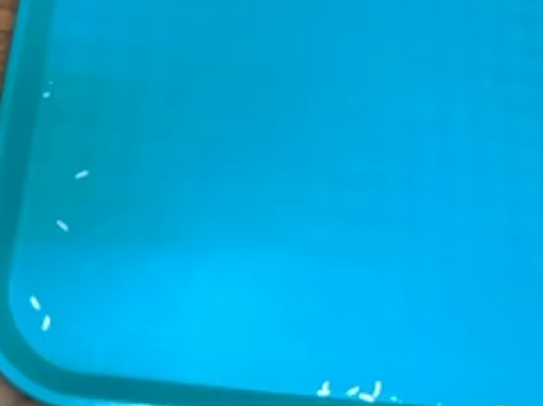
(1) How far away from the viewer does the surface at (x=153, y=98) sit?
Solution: 33.0 cm
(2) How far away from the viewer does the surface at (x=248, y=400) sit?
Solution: 29.5 cm
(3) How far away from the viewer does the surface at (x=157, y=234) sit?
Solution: 31.0 cm
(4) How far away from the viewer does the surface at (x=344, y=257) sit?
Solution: 33.2 cm
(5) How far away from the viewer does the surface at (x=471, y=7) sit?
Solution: 39.8 cm
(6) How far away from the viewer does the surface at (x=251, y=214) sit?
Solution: 32.6 cm
